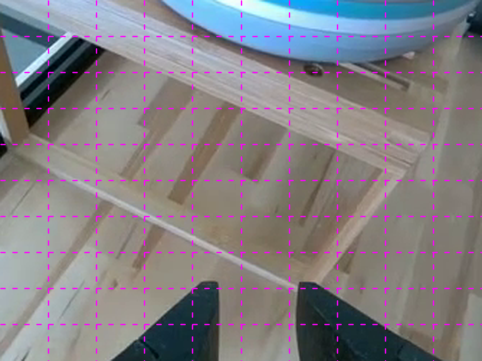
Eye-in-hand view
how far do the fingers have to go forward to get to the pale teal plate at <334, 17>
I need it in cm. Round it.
9 cm.
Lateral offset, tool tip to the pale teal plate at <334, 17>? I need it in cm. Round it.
Right 3 cm.
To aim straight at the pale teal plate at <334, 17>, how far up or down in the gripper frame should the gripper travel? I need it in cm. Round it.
Up 7 cm.
